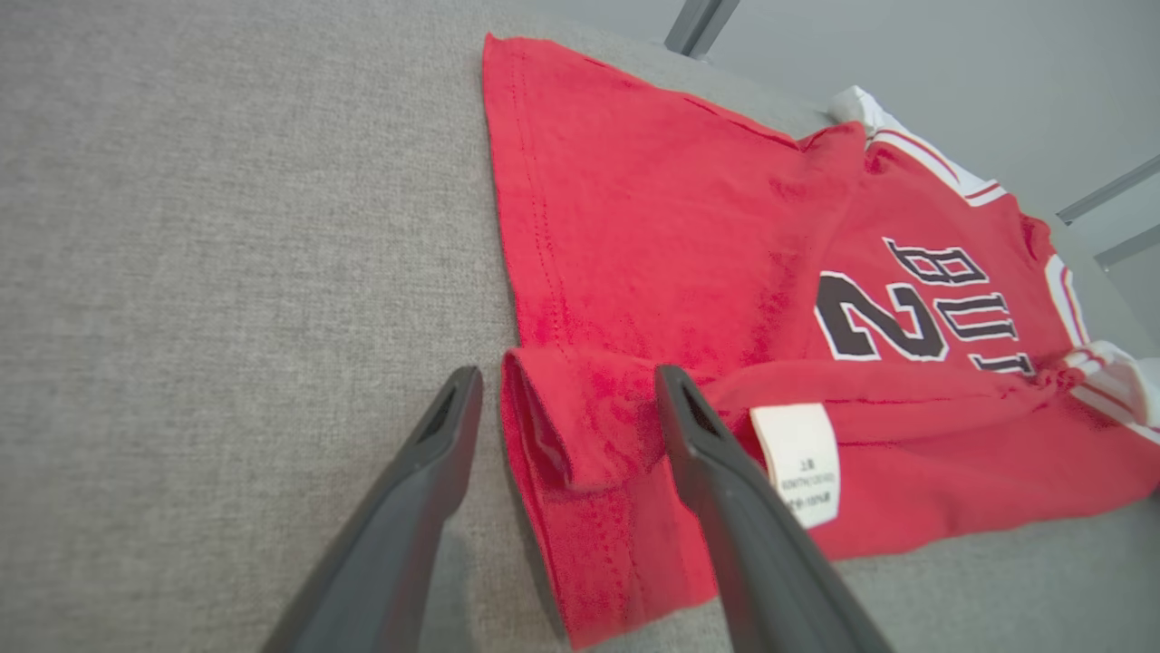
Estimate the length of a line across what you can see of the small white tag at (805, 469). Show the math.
Actual size: about 3.1 cm
Edge pixels: (786, 406), (823, 523)
Apparent size = sqrt((823 - 786)^2 + (523 - 406)^2) = 123 px
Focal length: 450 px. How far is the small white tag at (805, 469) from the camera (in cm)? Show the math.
Depth = focal length * actual size / apparent size = 450 * 3.1 / 123 = 11.3 cm
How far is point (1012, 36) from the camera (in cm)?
56.8
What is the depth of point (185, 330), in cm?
10.2
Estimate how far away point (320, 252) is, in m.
0.123
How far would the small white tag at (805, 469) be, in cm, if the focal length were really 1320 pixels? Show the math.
Depth = focal length * actual size / apparent size = 1320 * 3.1 / 123 = 33.3 cm
